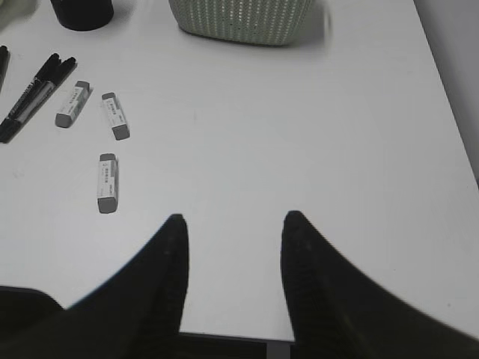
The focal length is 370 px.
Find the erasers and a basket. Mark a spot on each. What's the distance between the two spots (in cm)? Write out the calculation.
Erasers: at (108, 182), depth ≈ 35.3 cm
Basket: at (239, 19), depth ≈ 45.3 cm
Gap in the image plane ≈ 23.3 cm
Depth gap = 45.3 − 35.3 = 10.0 cm
Distance = √(gap in the image plane² + depth gap²) = √(23.3² + 10.0²) = 25.4 cm
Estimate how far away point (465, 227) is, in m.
0.363
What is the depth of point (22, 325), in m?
0.290
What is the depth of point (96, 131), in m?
0.397
